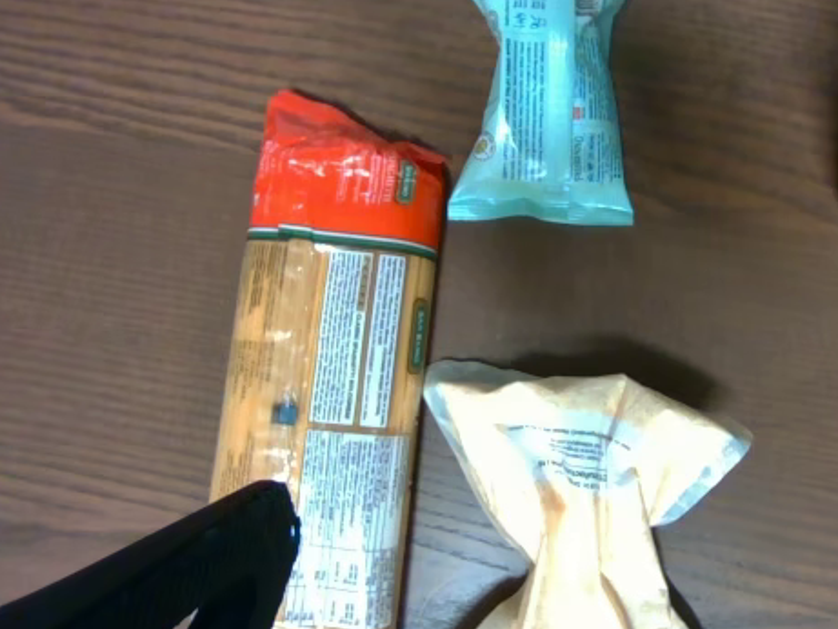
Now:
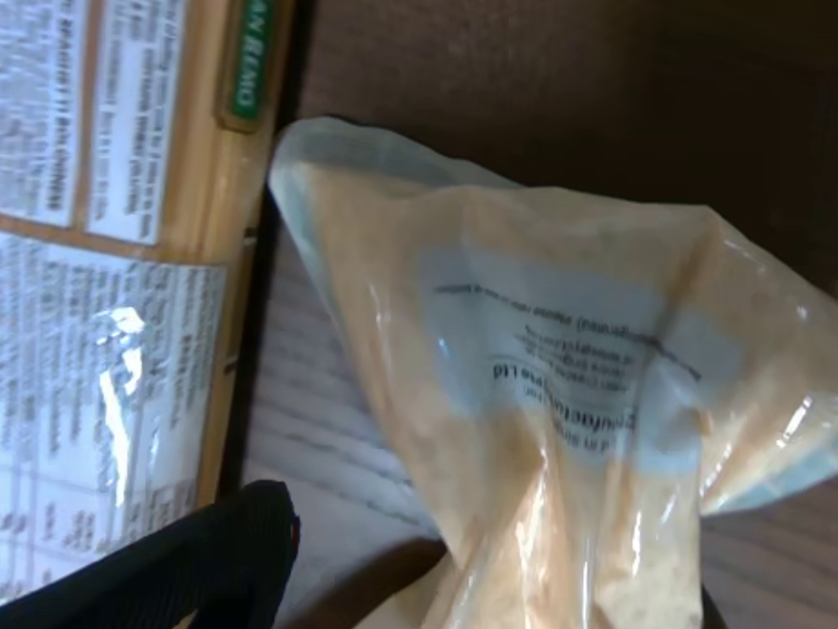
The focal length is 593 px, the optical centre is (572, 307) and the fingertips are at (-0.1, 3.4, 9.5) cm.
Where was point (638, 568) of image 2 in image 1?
[620, 552]
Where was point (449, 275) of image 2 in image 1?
[512, 422]
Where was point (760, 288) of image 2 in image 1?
[649, 405]
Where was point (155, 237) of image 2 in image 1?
[386, 424]
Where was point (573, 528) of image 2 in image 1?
[586, 533]
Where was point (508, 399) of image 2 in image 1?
[546, 476]
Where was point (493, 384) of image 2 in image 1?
[539, 470]
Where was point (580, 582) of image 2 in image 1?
[593, 562]
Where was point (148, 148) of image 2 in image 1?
[384, 387]
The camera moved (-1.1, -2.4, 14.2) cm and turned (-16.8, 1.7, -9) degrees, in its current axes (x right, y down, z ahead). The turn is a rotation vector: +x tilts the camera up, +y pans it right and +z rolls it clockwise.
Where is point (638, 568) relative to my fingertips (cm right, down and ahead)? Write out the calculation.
In image 1: (620, 552)
Lens distortion: small
Corrected for the turn = (620, 552) rotated by (16.8, -1.7, 9) degrees = (576, 369)
Shift in y = 369 - 568 = -199 px
Pixels from centre = 369 - 307 = 62 px
Depth = (focal length × move down - pixels from centre × move ahead) / shift = (593 × (-2.4) - 62 × 14.2) / (-199) = (-1423.2 - 880.4) / (-199) = -2303.6 / (-199) = 11.6 cm
Right of the camera = (x - centre x) × depth / focal length = (638 - 572) × 11.6 / 593 = 1.3 cm
Down from the camera = (y - centre y) × depth / focal length = (568 - 307) × 11.6 / 593 = 5.1 cm
Offset = (right, down, depth) - fingertips = (1.3, 5.1, 11.6) - (-0.1, 3.4, 9.5) = (1.4, 1.7, 2.1) cm
If I closed now, would that point be between the fingertips? no
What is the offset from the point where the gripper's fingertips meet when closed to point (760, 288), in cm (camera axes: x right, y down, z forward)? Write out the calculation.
In image 1: (649, 405)
Lens distortion: small
Corrected for the turn = (649, 405) rotated by (16.8, -1.7, 9) degrees = (628, 240)
Shift in x = 628 - 760 = -132 px
Pixels from centre = 628 - 572 = 56 px
Depth = (focal length × move right - pixels from centre × move ahead) / shift = (593 × (-1.1) - 56 × 14.2) / (-132) = (-652.3 - 795.2) / (-132) = -1447.5 / (-132) = 11.0 cm
Right of the camera = (x - centre x) × depth / focal length = (760 - 572) × 11.0 / 593 = 3.5 cm
Down from the camera = (y - centre y) × depth / focal length = (288 - 307) × 11.0 / 593 = -0.4 cm
Offset = (right, down, depth) - fingertips = (3.5, -0.4, 11.0) - (-0.1, 3.4, 9.5) = (3.6, -3.8, 1.5) cm
If I closed now, would that point be between the fingertips? no
